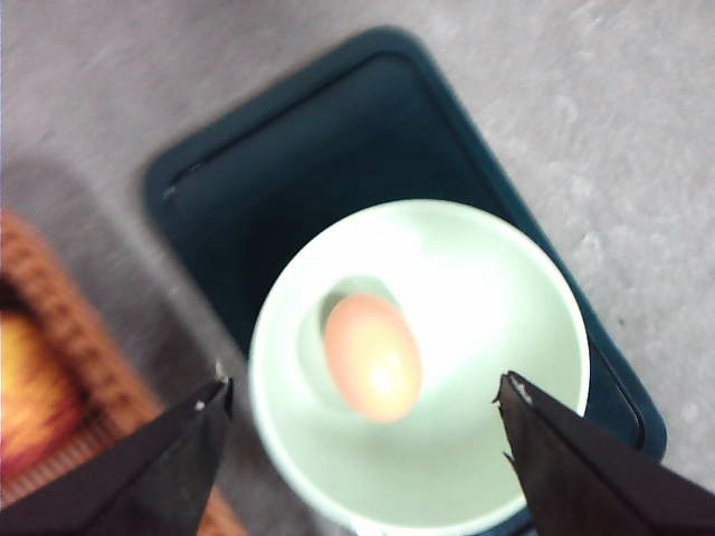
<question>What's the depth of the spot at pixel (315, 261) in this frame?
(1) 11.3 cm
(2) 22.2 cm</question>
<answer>(2)</answer>
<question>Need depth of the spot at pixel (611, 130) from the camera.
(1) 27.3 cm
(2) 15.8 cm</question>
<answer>(1)</answer>
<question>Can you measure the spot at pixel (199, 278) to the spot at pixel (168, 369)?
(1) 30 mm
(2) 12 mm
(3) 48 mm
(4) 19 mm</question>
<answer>(3)</answer>
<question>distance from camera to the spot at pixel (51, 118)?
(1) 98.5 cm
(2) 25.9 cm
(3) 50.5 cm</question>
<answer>(2)</answer>
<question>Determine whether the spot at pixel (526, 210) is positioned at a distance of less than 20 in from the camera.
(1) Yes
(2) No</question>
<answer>(1)</answer>
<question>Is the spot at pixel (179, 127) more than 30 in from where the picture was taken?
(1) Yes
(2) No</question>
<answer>(2)</answer>
